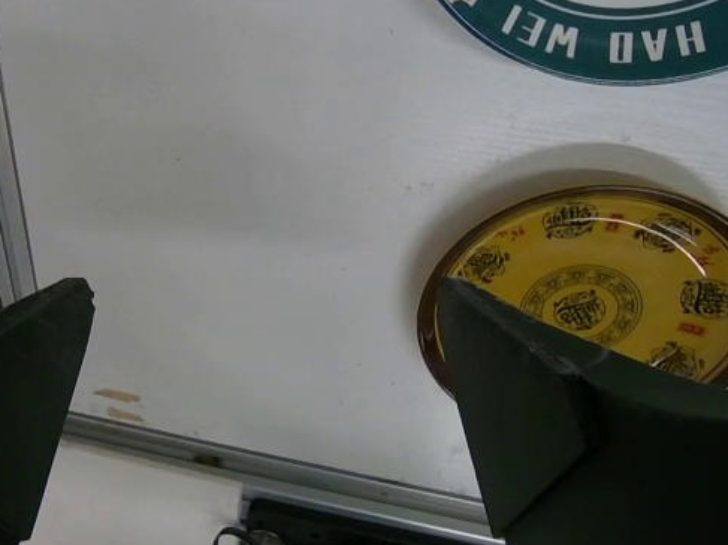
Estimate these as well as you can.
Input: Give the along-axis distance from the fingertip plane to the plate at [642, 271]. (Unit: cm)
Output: roughly 6.8 cm
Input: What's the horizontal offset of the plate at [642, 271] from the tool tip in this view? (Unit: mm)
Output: 170 mm right
